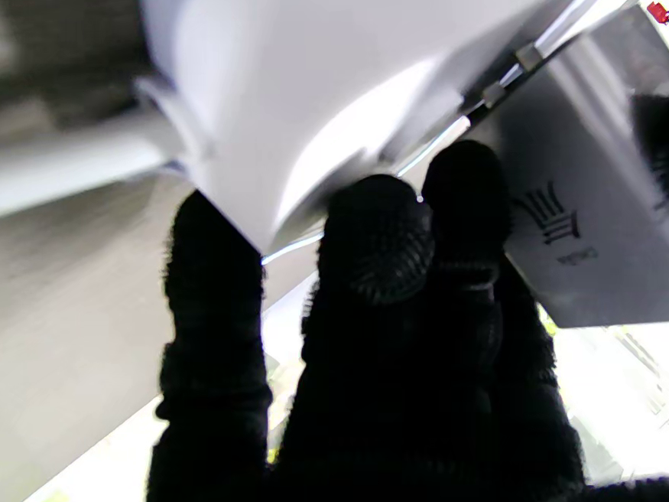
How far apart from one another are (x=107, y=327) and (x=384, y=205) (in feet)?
0.390

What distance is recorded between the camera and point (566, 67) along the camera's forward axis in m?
0.071

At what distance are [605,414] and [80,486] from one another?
0.795 meters

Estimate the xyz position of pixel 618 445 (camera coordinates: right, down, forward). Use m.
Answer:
(0.506, 0.349, 0.690)

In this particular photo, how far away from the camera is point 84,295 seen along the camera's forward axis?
0.367 ft

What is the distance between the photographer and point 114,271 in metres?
0.112

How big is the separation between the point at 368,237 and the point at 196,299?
0.043 meters

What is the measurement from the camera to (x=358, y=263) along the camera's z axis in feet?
0.213

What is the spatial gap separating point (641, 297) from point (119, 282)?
13.1 centimetres

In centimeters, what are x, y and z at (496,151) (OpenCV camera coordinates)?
(3.6, -2.2, 8.8)

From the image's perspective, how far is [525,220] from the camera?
9.6 cm

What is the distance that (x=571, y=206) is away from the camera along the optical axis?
3.35 inches

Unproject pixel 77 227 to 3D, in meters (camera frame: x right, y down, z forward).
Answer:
(-0.047, -0.004, 0.083)

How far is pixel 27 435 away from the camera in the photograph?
0.195 m

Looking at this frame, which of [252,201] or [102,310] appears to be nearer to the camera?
[252,201]

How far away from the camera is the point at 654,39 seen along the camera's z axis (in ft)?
0.237

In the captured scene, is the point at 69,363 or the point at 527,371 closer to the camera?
the point at 527,371

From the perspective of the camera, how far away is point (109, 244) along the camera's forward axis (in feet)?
0.321

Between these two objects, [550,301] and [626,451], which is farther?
[626,451]

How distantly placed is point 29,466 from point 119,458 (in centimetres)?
21.1

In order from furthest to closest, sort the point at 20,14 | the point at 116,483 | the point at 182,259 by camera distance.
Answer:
the point at 116,483
the point at 182,259
the point at 20,14

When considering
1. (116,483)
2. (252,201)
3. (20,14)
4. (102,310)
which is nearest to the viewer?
(20,14)
